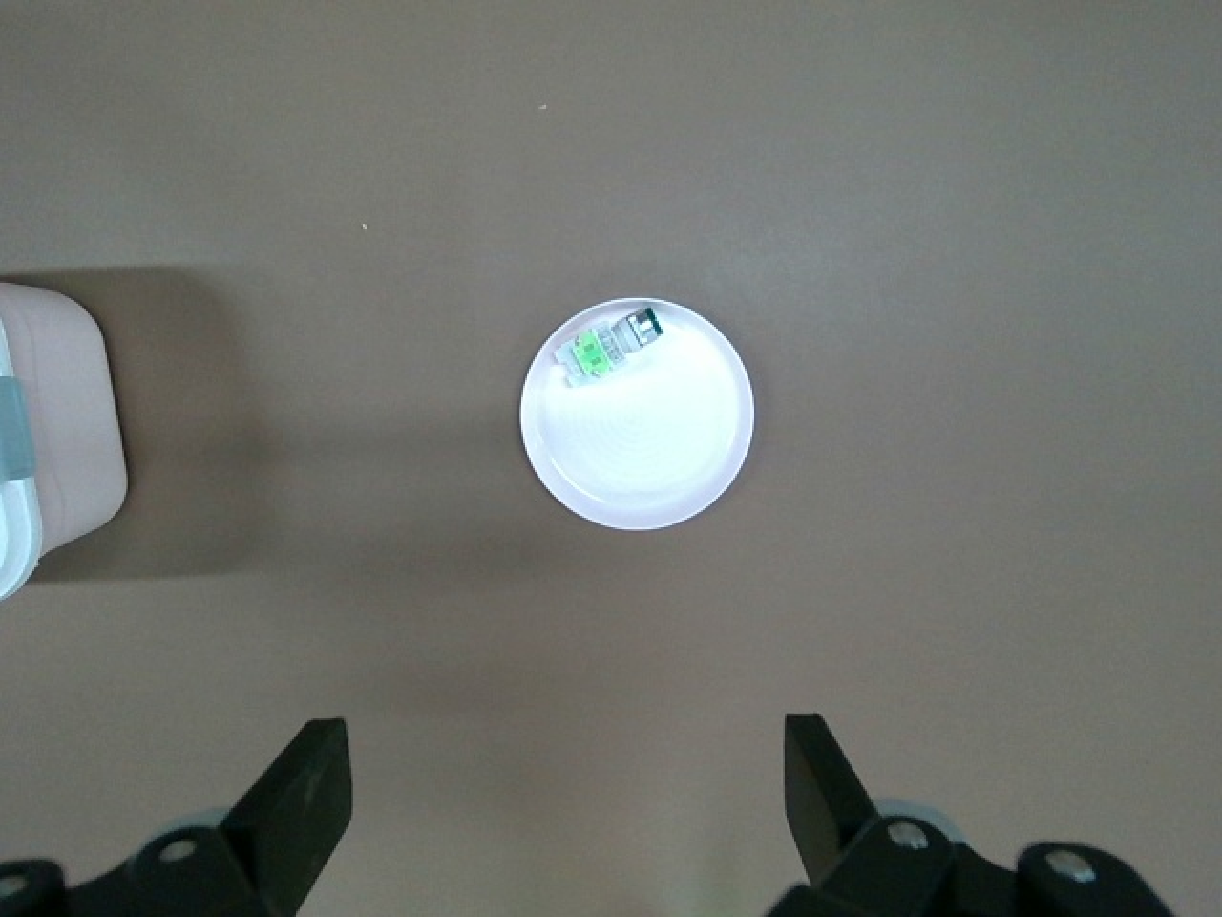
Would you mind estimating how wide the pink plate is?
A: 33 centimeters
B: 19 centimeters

B: 19 centimeters

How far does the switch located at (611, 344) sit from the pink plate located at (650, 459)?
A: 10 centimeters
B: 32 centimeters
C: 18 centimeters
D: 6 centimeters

A: 10 centimeters

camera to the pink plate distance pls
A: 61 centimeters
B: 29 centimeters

A: 61 centimeters

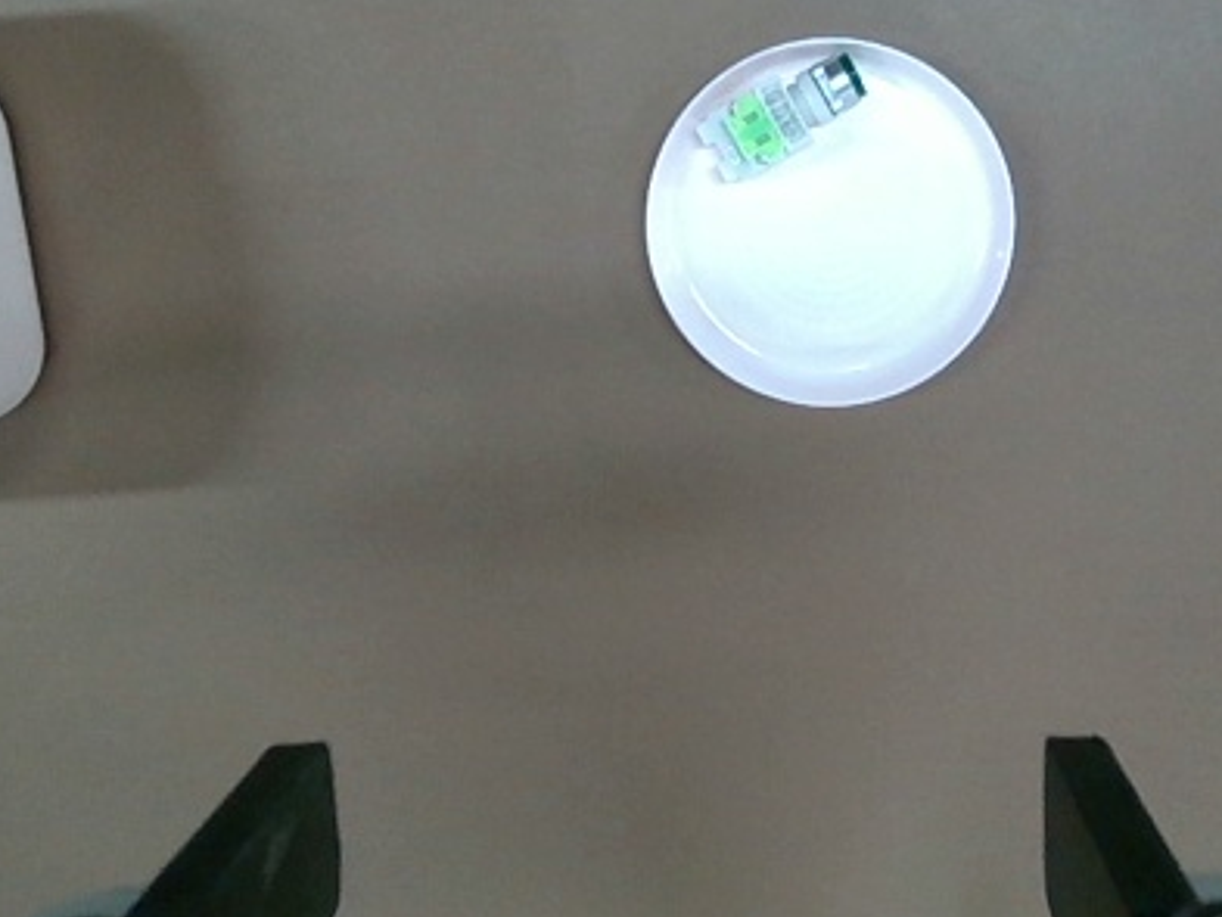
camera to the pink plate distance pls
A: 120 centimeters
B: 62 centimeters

B: 62 centimeters

